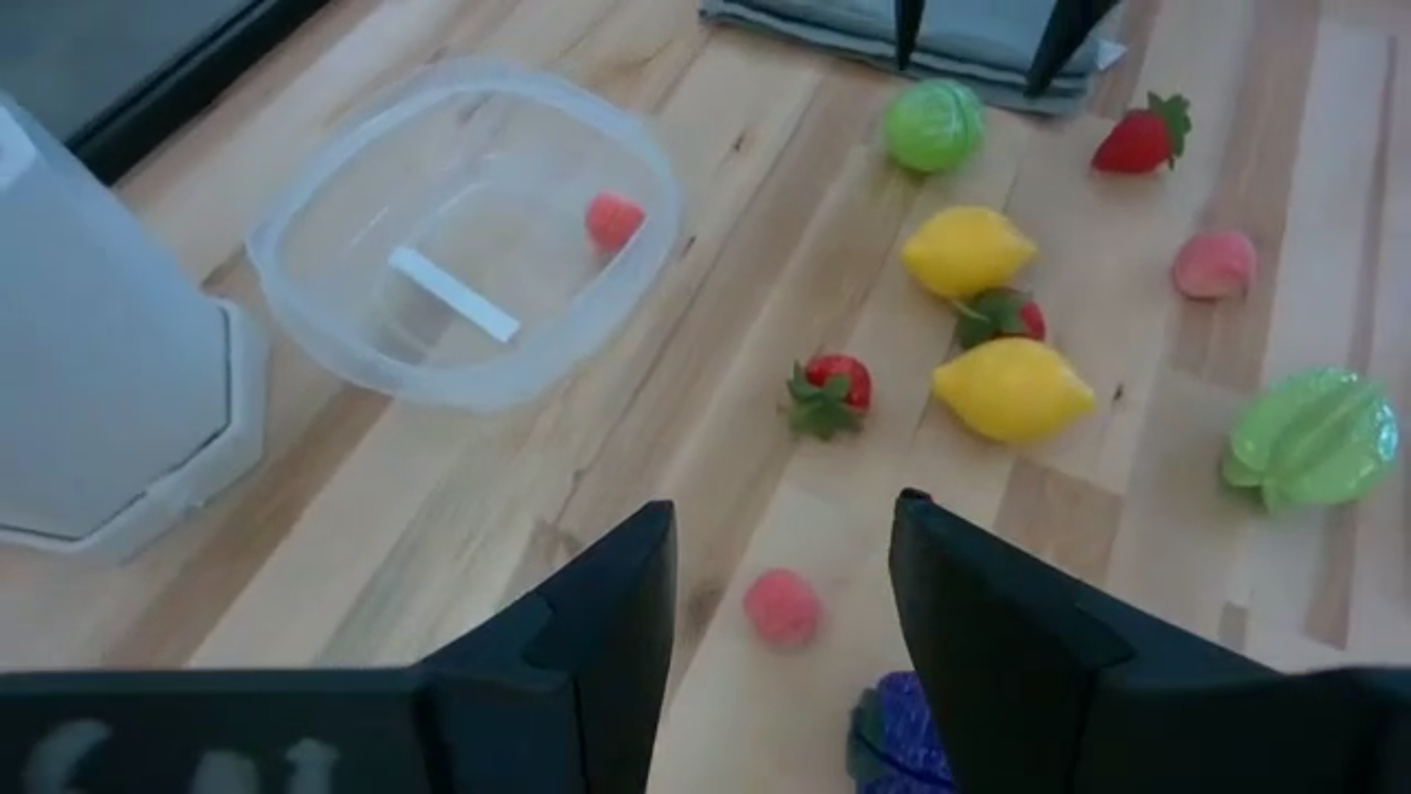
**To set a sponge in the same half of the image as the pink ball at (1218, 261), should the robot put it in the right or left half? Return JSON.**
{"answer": "right"}

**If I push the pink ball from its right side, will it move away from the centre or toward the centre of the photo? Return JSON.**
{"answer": "toward the centre"}

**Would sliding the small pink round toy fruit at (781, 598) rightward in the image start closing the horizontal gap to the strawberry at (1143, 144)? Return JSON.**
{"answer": "yes"}

